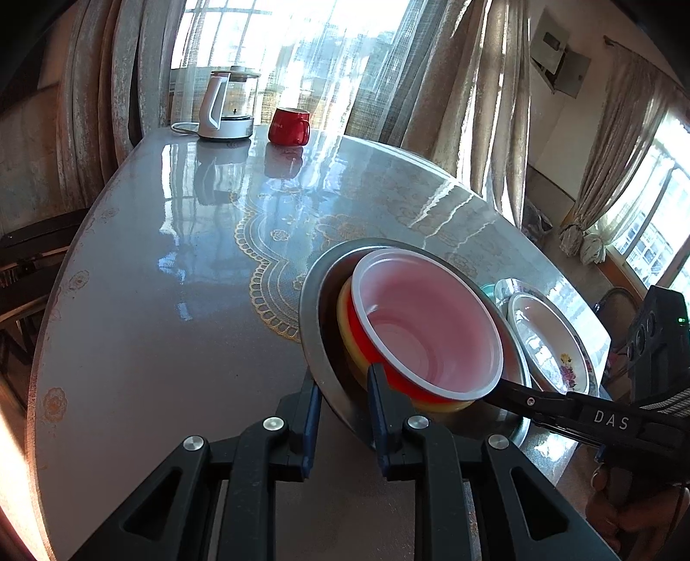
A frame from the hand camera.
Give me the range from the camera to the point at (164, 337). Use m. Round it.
0.15 m
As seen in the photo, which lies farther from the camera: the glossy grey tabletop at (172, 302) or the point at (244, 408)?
The glossy grey tabletop at (172, 302)
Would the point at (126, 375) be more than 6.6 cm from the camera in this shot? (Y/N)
Y
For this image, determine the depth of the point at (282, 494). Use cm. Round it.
11 cm
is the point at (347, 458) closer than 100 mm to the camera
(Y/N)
N
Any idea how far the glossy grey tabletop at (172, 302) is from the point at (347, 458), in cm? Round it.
17 cm
